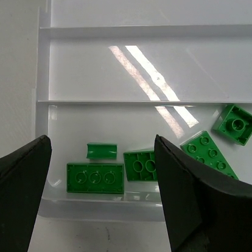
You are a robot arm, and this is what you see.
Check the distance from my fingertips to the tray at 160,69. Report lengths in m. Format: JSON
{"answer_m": 0.157}

